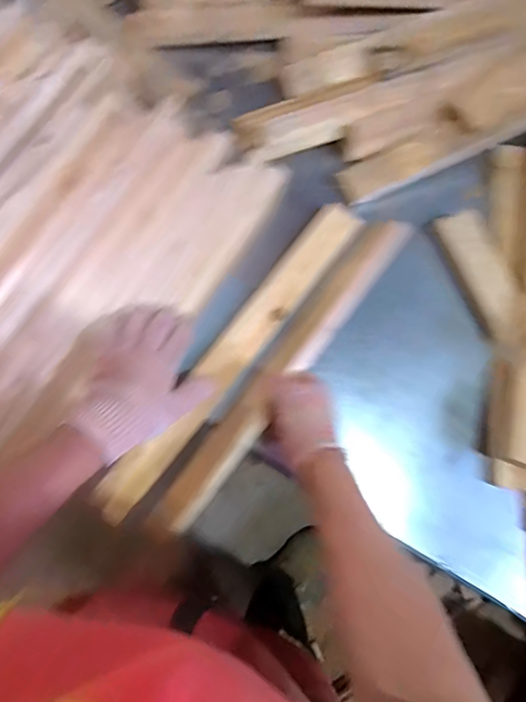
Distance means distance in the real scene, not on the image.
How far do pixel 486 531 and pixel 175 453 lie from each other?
40.9 centimetres

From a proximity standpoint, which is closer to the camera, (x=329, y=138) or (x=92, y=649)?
(x=92, y=649)

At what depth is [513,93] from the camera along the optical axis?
2.025 feet

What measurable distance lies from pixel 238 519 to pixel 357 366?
2.521 feet

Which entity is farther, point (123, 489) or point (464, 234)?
point (464, 234)

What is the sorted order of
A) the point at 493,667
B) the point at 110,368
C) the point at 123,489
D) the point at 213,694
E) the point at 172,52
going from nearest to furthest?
the point at 213,694
the point at 110,368
the point at 123,489
the point at 172,52
the point at 493,667

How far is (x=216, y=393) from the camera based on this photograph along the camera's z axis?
54.5cm

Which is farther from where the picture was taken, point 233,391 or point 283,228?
point 283,228

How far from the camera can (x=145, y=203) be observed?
581 millimetres

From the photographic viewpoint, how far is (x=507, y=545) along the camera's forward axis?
0.57m

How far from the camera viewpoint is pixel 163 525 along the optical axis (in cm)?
49.4

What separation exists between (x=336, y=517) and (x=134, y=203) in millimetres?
452

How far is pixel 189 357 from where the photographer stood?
0.56 meters

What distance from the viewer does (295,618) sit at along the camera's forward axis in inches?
29.40

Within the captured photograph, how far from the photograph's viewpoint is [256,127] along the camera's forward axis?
0.63 meters

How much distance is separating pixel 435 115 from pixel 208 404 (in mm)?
515

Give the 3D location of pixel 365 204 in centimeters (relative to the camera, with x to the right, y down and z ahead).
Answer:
(15.0, -21.6, 65.6)

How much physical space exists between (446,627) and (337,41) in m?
0.74

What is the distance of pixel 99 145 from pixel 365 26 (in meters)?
0.43

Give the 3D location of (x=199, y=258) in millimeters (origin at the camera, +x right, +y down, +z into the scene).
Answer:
(-81, -118, 561)

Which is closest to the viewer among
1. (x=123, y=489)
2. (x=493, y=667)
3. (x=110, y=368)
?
(x=110, y=368)

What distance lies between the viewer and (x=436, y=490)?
60.6 centimetres

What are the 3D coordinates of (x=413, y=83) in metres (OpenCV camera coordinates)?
(0.216, -0.384, 0.638)
